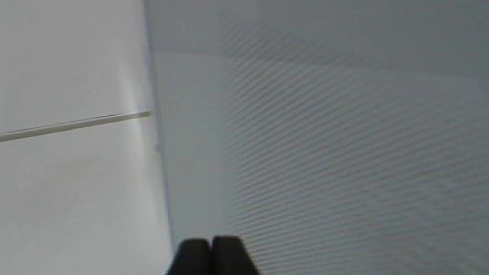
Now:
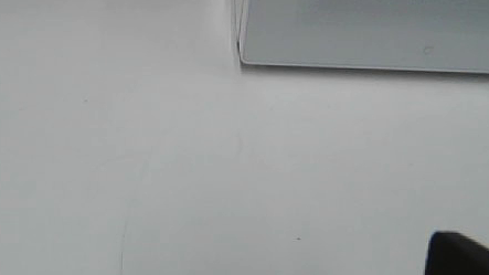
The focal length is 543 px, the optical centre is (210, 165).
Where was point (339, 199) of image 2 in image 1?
out of view
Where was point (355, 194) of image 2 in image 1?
out of view
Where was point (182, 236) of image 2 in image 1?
out of view
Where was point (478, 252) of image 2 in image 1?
on the gripper
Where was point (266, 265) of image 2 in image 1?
out of view
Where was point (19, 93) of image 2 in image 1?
out of view
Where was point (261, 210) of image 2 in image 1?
out of view
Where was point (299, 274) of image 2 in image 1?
out of view
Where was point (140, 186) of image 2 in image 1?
out of view
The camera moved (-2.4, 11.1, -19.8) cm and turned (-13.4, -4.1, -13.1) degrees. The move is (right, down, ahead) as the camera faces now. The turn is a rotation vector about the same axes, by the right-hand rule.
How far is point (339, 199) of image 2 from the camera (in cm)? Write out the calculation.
In image 1: out of view, so can't triangulate
Estimated depth ≈ 45.4 cm
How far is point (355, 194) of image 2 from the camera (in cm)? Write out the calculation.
In image 1: out of view, so can't triangulate
Estimated depth ≈ 45.7 cm
